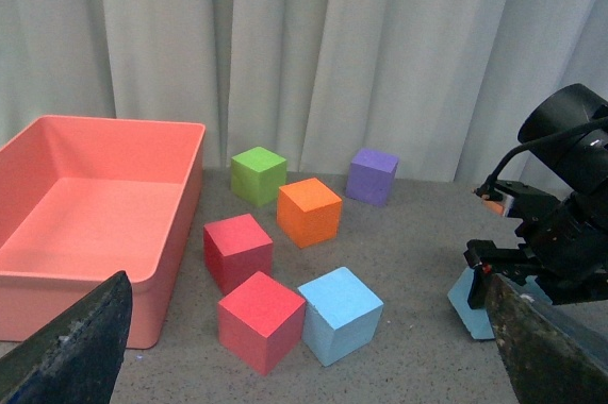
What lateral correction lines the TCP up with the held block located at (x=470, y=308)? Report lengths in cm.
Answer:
right: 20 centimetres
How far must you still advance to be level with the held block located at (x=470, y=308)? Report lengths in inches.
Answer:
~10 inches
